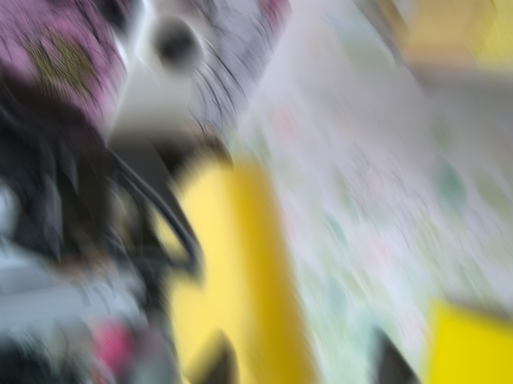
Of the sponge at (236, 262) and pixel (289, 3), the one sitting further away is pixel (289, 3).
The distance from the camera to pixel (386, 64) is thirty-seven centimetres.
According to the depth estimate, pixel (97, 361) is seventy-three centimetres from the camera.
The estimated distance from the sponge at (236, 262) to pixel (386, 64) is thirty-seven centimetres.
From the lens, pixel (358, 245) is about thirty-five centimetres away.
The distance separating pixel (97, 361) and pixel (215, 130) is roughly fifty-five centimetres.
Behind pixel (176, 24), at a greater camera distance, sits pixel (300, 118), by thirty-three centimetres.
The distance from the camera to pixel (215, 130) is seventy-two centimetres.
